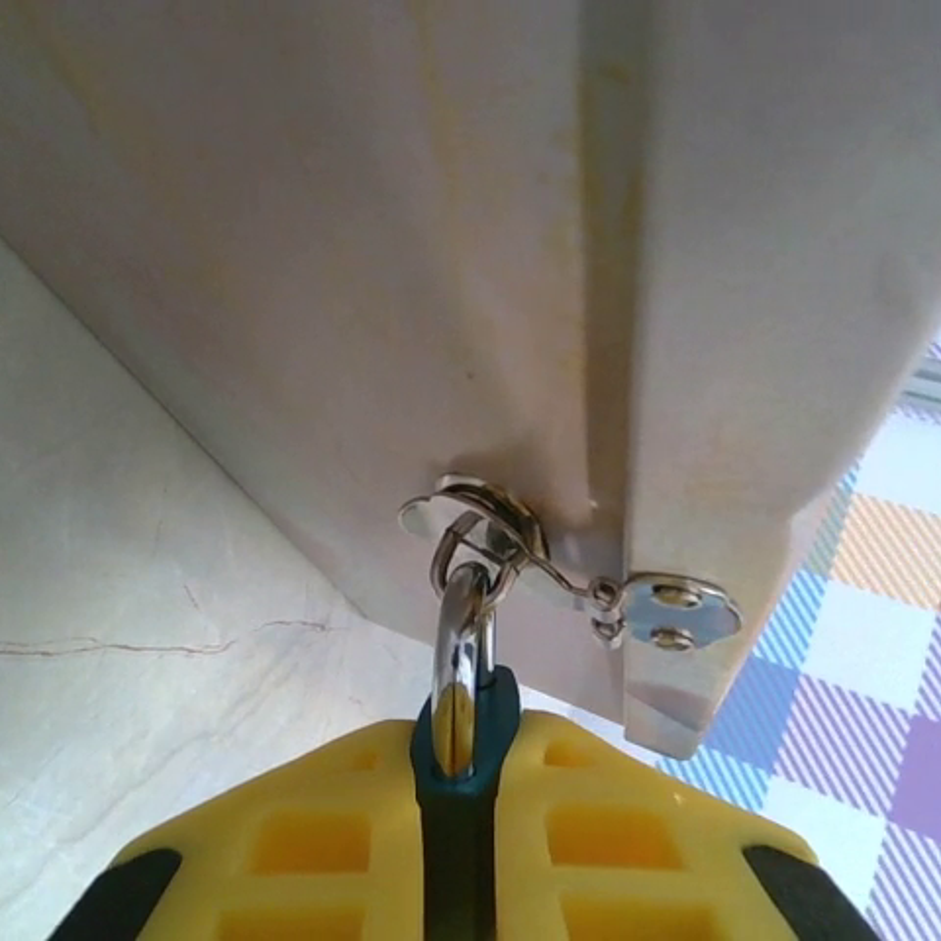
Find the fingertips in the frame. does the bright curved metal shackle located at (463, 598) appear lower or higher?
higher

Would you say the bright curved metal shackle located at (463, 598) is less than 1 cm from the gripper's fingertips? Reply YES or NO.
NO

